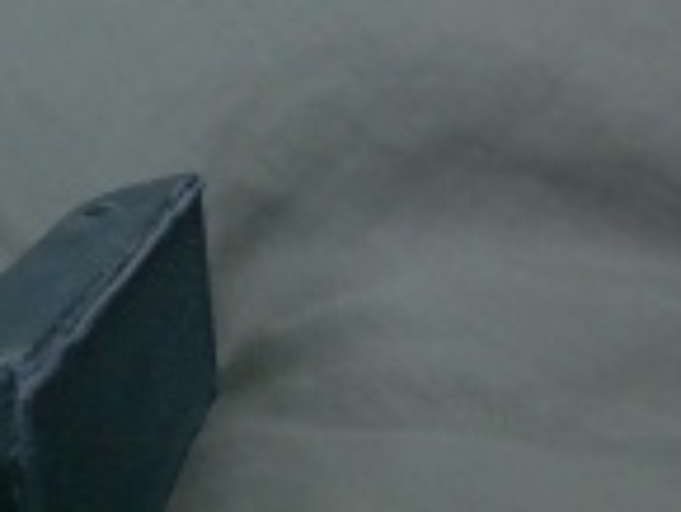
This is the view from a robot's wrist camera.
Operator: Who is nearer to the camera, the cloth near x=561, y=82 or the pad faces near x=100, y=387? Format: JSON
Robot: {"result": "pad faces"}
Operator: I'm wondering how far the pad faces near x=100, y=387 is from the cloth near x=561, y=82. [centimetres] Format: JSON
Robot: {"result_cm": 8.6}
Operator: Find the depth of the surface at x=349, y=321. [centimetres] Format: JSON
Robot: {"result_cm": 12.4}
